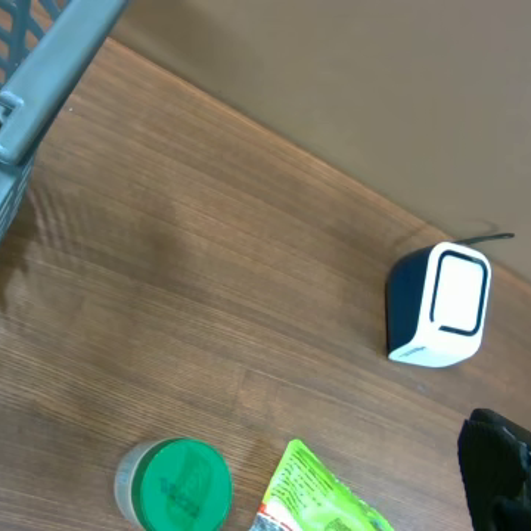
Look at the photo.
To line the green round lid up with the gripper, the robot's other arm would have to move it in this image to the right.
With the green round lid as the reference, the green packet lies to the right in the picture.
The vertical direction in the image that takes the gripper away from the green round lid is up.
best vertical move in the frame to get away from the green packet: up
